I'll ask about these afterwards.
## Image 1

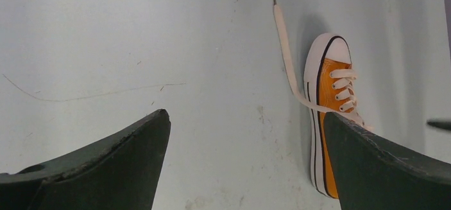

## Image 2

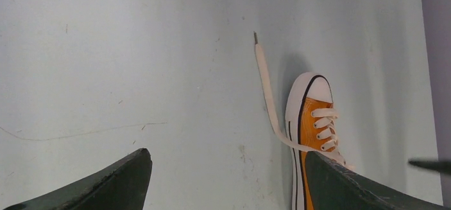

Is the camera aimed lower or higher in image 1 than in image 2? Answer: lower
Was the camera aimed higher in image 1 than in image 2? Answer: no
